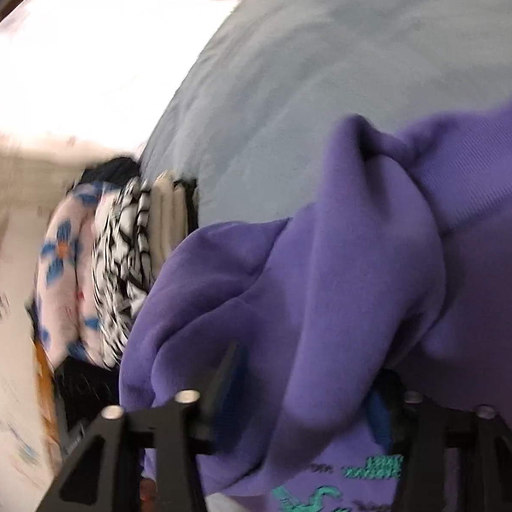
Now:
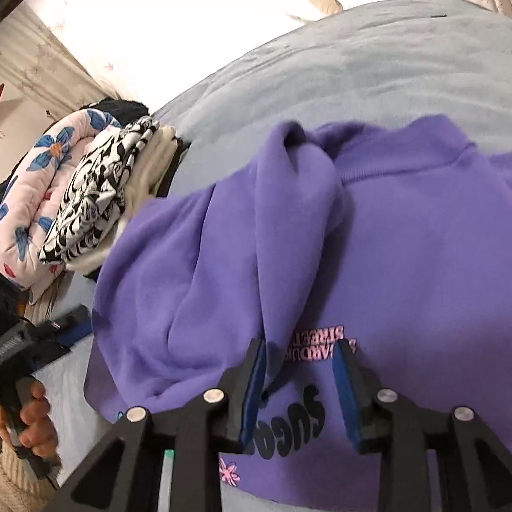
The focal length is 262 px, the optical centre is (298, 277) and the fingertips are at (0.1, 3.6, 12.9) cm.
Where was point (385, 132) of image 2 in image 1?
[484, 115]
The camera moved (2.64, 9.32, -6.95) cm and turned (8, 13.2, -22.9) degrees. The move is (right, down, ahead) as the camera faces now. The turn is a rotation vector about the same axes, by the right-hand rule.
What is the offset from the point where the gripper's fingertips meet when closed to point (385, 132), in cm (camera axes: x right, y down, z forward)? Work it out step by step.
In image 1: (484, 115)
Lens distortion: too large to triangulate
Estimated depth ≈ 19.0 cm
Right of the camera ≈ 7.4 cm
Down from the camera ≈ -12.4 cm
Offset = (right, down, depth) − fingertips = (7.4, -12.4, 19.0) − (0.1, 3.6, 12.9) = (7.3, -16.0, 6.1) cm
Is that point where the fingertips would close? no
